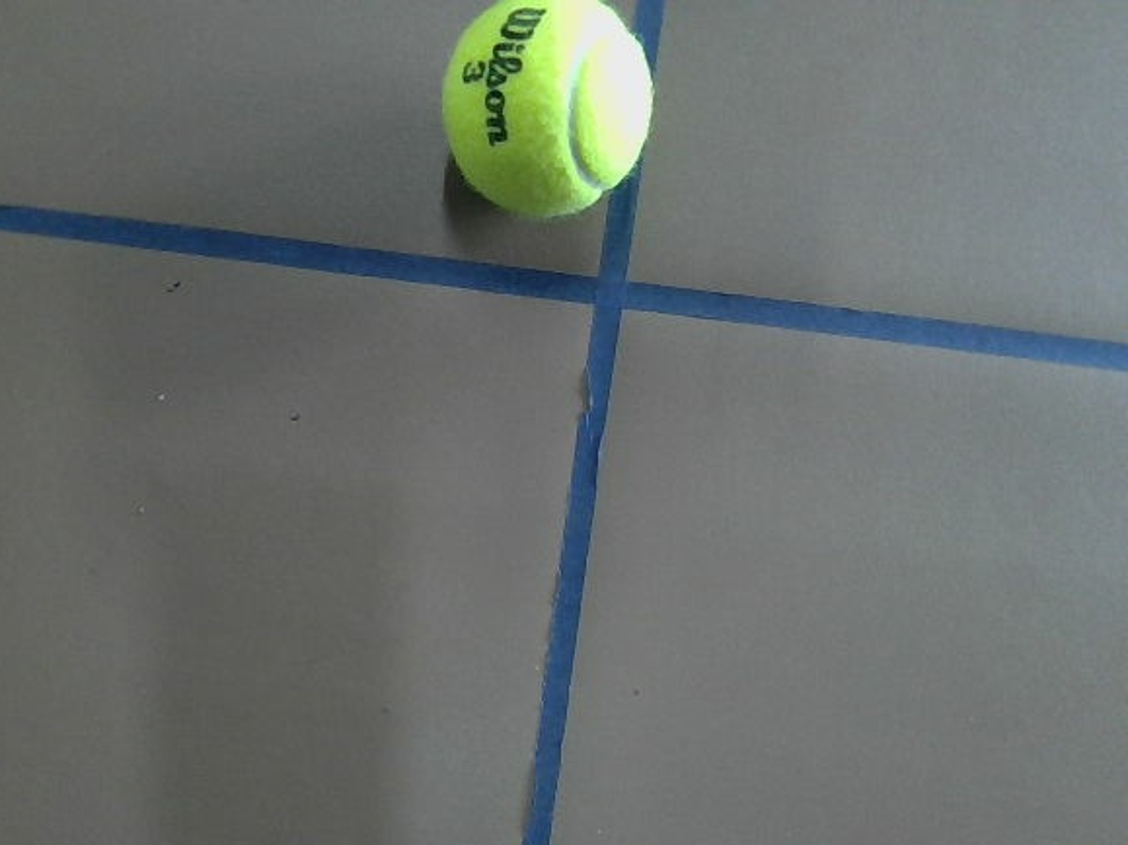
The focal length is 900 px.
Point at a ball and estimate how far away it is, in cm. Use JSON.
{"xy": [546, 78], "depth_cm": 25.9}
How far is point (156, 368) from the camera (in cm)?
33.3
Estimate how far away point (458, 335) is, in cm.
33.2
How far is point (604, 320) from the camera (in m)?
0.331
